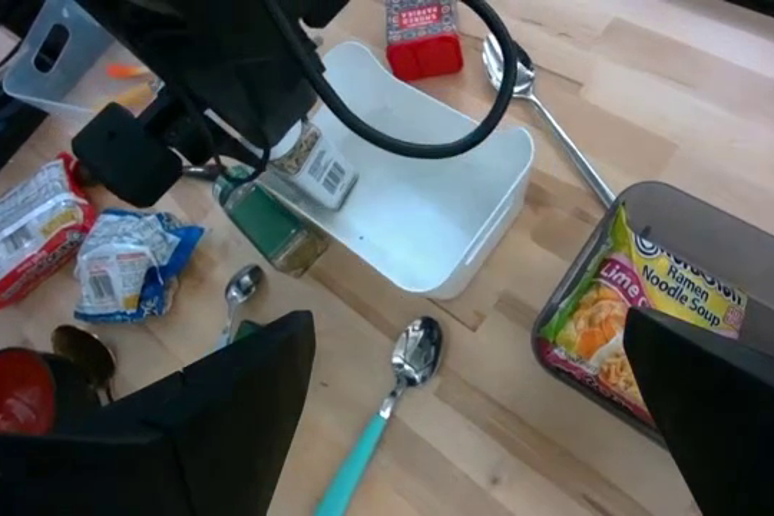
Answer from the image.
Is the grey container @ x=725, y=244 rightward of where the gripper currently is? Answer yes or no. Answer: Yes.
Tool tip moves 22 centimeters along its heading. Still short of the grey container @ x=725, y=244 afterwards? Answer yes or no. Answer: No.
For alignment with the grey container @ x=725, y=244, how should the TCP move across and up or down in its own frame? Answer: Right 15.9 centimeters, down 3.4 centimeters.
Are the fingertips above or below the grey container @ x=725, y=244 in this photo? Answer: Below.
